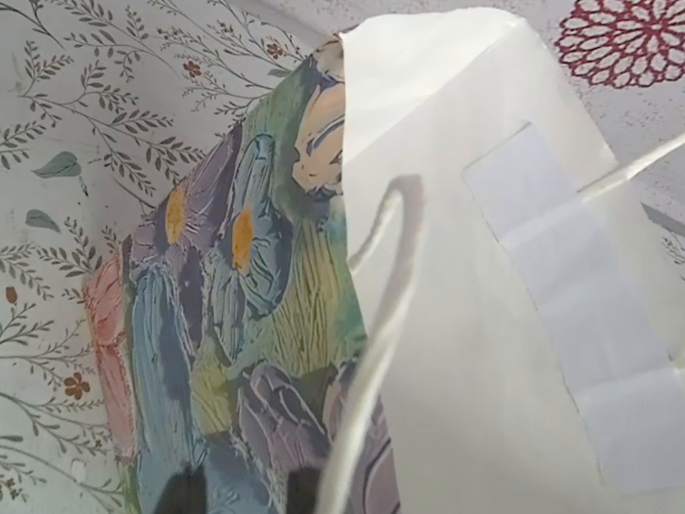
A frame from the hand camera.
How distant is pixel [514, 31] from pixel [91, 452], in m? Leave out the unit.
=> 0.302
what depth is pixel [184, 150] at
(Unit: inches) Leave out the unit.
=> 17.8
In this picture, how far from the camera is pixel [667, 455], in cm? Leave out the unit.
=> 24.8
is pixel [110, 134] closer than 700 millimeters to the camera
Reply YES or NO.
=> YES.
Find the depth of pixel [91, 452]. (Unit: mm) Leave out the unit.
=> 355
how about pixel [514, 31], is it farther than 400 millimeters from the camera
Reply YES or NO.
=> NO.
